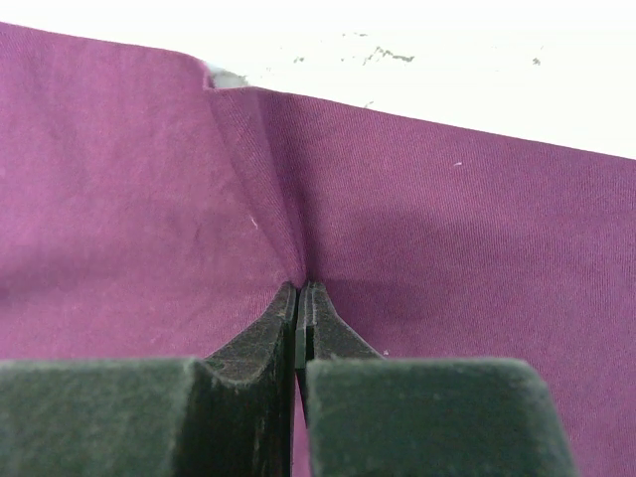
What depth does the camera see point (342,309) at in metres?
It's 0.149 metres away.
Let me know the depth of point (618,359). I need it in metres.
Point (618,359) sits about 0.147 metres away.
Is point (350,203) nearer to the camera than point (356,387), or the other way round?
It looks like point (356,387) is nearer.
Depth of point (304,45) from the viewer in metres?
The camera is 0.124 metres from point (304,45).
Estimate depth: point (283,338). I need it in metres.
Roughly 0.091 metres.
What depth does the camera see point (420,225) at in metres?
Estimated at 0.136 metres.
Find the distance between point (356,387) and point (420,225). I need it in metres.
Somewhere around 0.109 metres.
